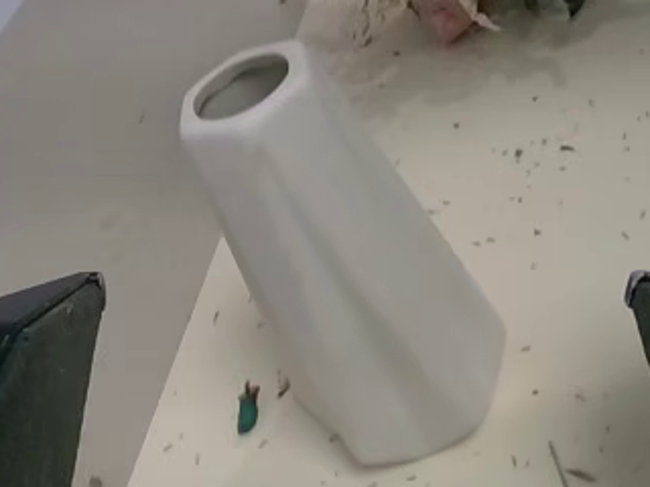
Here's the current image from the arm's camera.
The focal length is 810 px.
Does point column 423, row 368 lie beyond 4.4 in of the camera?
Yep

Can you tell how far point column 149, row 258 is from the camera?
14.3 in

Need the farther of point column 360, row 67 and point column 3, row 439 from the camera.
Point column 360, row 67

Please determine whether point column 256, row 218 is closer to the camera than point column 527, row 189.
Yep

